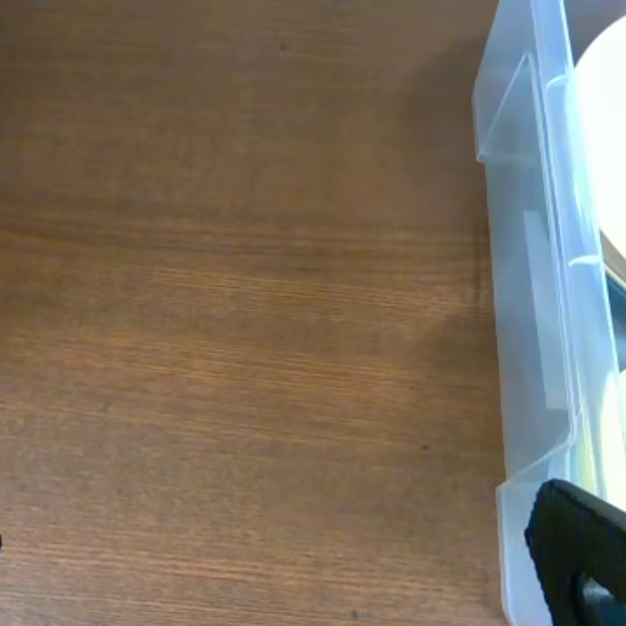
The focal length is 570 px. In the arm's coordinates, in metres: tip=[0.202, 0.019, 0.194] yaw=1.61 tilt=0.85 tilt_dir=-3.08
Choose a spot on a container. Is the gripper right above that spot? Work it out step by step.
Container: pixel (562, 346)
Spot straight below the gripper: (275, 538)
Error right in the image: about 0.104 m
Error up in the image: about 0.062 m
Image right, in the arm's axes = (cos(yaw), sin(yaw)) = (cos(1.61), sin(1.61)) = (-0.039, 0.999)
Image up, in the arm's axes = (-sin(yaw), cos(yaw)) = (-0.999, -0.039)
Move = error right * image right + error up * image up = 0.104 * (-0.039, 0.999) + 0.062 * (-0.999, -0.039) = (-0.066, 0.101) m
Target = tip + move = (0.202, 0.019) + (-0.066, 0.101) = (0.136, 0.120) m
Length of the move = sqrt((-0.066)^2 + 0.101^2) = 0.121 m
Lined up (within 0.02 m)? 0.121 >= 0.02, so no
